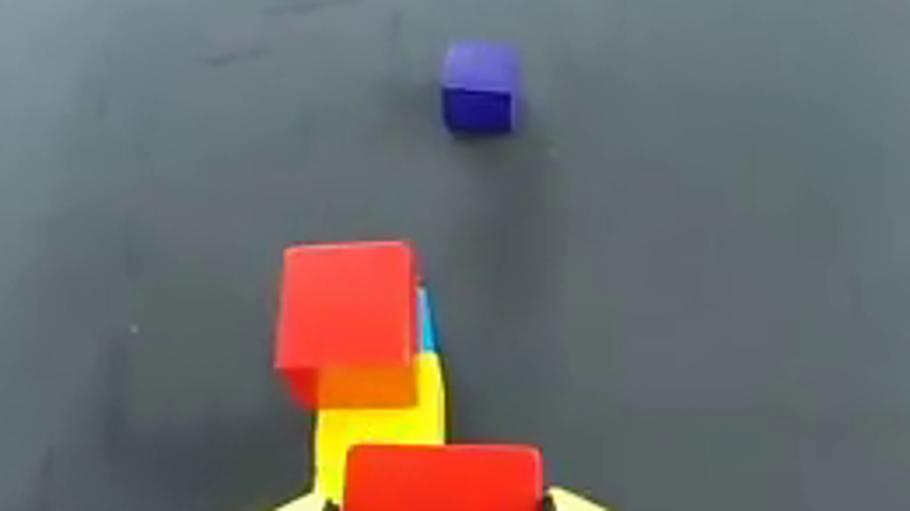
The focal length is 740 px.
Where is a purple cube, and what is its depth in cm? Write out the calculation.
Pixel: (477, 68)
Endpoints: (481, 43), (481, 131)
Apparent size = 131 − 43 = 88 px
Actual size ≈ 3.9 cm
Distance = focal length × actual size ÷ apparent size = 740 × 3.9 ÷ 88 = 32.8 cm
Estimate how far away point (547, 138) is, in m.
0.335
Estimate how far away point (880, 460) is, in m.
0.243
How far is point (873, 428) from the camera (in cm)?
25.0
